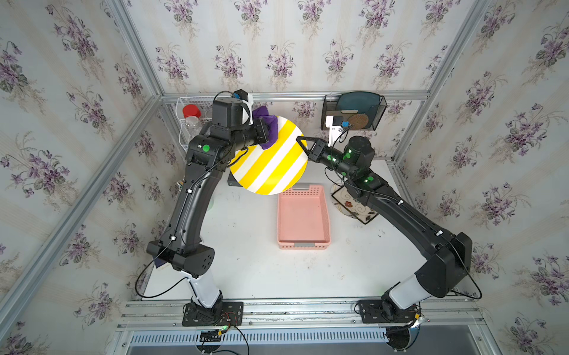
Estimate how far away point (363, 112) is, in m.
0.956
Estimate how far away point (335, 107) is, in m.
0.963
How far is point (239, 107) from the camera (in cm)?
47.7
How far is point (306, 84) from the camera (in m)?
0.962
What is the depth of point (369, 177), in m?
0.576
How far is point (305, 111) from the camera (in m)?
1.061
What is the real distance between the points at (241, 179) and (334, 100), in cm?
60.1
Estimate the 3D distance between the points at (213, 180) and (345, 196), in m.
0.753
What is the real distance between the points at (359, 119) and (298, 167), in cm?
48.3
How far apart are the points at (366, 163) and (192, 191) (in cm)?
40.8
